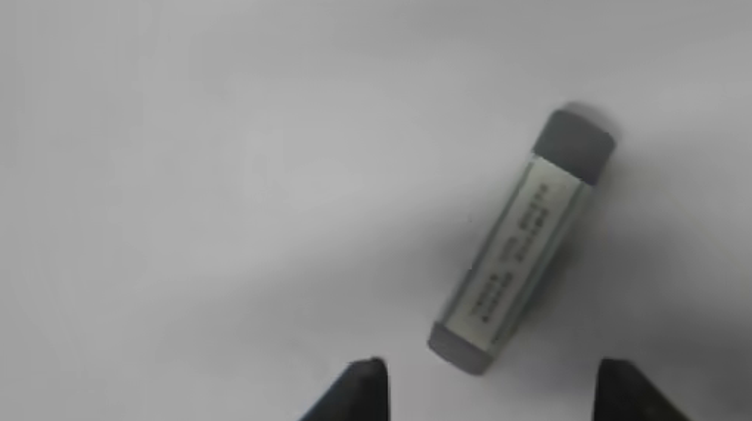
**Find the true width of the eraser at [522, 239].**
15 mm

**Sanity check: how long is the eraser at [522, 239] really?
(A) 224 mm (B) 63 mm (C) 118 mm**
(B)

